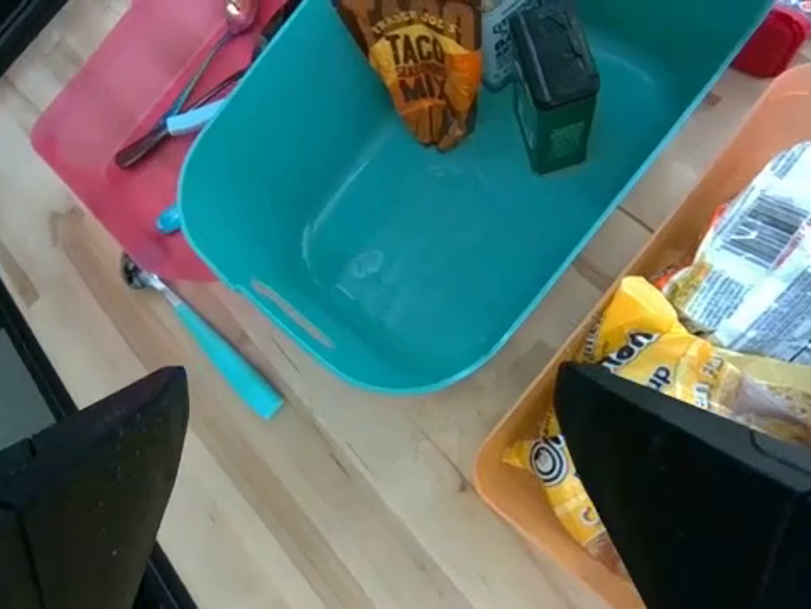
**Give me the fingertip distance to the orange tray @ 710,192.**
0.246 metres

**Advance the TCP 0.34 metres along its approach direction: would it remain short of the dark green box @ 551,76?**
no

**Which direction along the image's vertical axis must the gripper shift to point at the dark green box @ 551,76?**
up

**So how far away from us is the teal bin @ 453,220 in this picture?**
0.354 metres

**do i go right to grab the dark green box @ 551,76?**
yes

